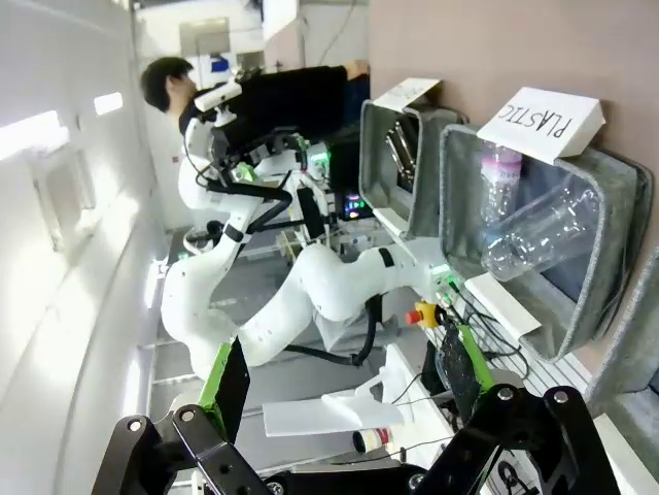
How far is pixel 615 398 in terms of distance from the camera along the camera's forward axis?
0.277 metres

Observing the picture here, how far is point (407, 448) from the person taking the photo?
119.4 centimetres

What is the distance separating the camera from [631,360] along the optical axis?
259mm

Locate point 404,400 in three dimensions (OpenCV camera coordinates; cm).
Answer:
(26.6, 46.1, 114.7)

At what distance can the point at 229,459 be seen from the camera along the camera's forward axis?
7.9 cm

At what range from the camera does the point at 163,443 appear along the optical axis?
0.091m

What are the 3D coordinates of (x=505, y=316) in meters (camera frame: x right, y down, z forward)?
(0.220, 0.069, 0.413)

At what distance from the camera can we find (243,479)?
0.241 feet

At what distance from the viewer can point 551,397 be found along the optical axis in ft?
0.282

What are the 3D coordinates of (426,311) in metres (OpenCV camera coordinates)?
(0.289, 0.146, 1.008)

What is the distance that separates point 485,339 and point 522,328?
16.98 inches

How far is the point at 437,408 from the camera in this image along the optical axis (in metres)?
0.951

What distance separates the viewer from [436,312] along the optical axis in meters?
0.987
